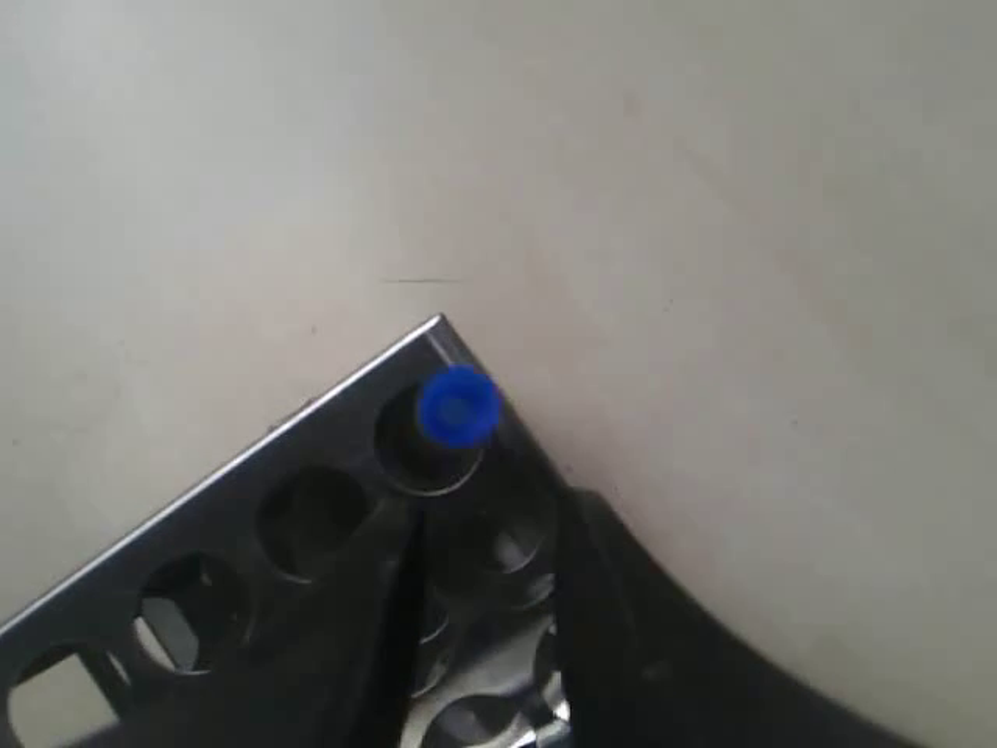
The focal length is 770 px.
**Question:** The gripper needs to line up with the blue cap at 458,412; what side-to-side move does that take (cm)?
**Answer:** Left by 0.6 centimetres

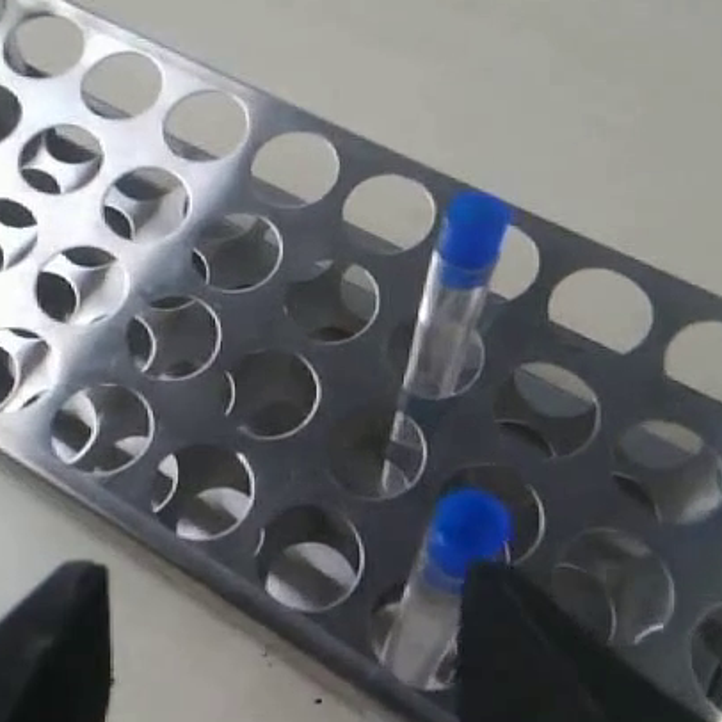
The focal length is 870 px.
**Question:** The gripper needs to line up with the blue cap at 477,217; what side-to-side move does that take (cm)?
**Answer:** Right by 3.6 centimetres

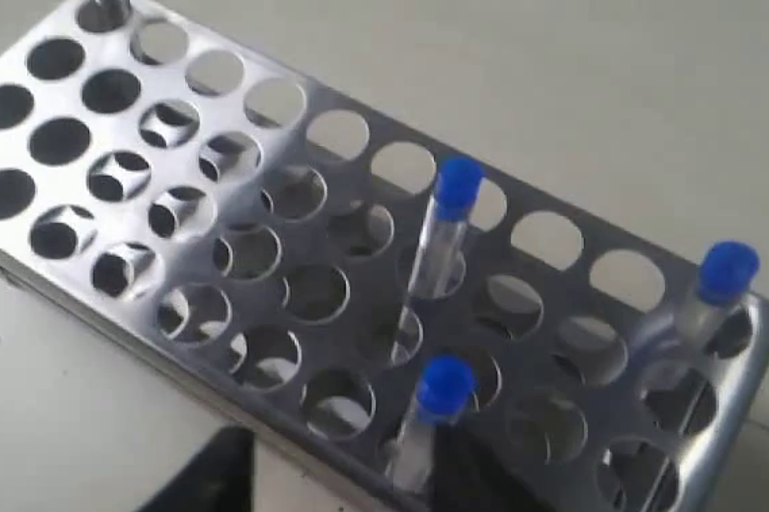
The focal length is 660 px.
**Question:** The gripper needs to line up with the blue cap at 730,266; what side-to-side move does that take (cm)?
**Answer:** Right by 9.4 centimetres

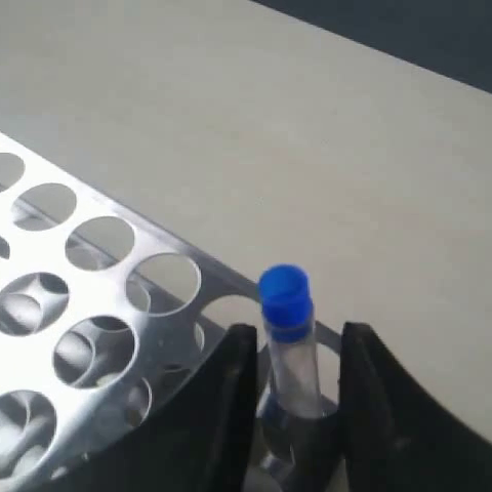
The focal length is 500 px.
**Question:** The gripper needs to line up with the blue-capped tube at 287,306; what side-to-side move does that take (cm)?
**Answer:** Left by 0.3 centimetres

